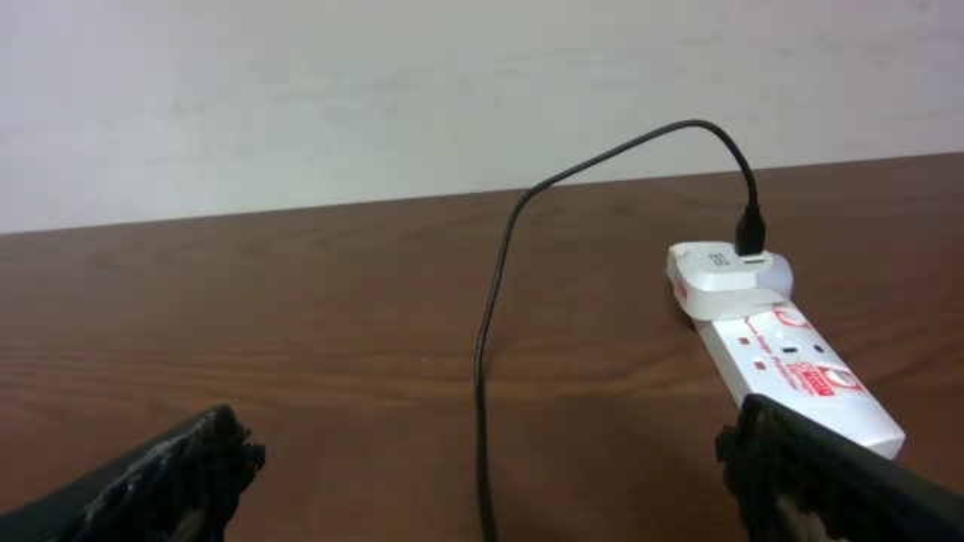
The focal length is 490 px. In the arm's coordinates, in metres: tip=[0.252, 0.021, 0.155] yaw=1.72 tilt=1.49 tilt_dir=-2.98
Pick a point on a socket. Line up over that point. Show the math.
Socket: at (784, 362)
Spot straight below the gripper: below the picture
Offset right in the picture ≈ 0.162 m
Offset up in the picture ≈ 0.159 m
Picture right, in the arm's axes = (cos(yaw), sin(yaw)) = (cos(1.72), sin(1.72)) = (-0.149, 0.989)
Picture up, in the arm's axes = (-sin(yaw), cos(yaw)) = (-0.989, -0.149)
Move = offset right * picture right + offset up * picture up = 0.162 * (-0.149, 0.989) + 0.159 * (-0.989, -0.149) = (-0.181, 0.137) m
New position = tip + move = (0.252, 0.021) + (-0.181, 0.137) = (0.071, 0.158) m
Length of the move = sqrt((-0.181)^2 + 0.137^2) = 0.227 m
Already lined up (within 0.02 m)? 0.227 >= 0.02, so no
